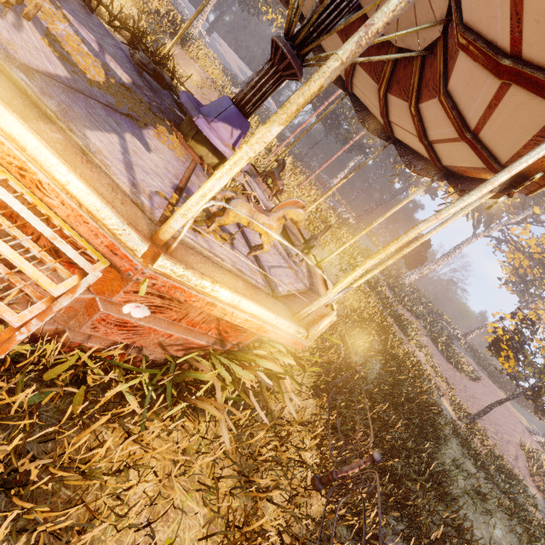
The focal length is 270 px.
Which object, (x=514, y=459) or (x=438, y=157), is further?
(x=514, y=459)

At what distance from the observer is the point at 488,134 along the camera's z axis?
3.77m

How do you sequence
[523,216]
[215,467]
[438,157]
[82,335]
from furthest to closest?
[523,216] > [438,157] > [215,467] > [82,335]

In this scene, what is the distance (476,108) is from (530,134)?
0.76 metres

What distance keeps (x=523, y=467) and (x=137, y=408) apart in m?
19.8

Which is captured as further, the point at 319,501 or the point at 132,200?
the point at 319,501

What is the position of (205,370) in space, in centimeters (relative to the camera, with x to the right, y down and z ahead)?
(-82, 120, 336)

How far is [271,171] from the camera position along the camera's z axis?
7.56 meters

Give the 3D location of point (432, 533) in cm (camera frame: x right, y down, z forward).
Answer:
(297, 486, 507)

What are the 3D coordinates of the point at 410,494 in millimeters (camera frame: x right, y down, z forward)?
(2926, 4719, 5797)

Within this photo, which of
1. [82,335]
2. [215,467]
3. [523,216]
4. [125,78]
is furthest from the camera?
[523,216]

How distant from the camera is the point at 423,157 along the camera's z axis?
258 inches

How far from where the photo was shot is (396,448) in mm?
6641

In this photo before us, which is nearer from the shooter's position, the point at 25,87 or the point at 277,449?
the point at 25,87

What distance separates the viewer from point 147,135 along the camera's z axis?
11.4 ft

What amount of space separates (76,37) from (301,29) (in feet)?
10.4

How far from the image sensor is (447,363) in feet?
65.2

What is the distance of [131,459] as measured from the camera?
2.70m

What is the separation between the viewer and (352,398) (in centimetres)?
654

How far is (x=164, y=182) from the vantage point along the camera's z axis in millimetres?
3031

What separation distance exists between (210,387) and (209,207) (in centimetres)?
230

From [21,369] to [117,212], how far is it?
1.89 meters

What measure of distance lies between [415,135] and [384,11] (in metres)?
5.12
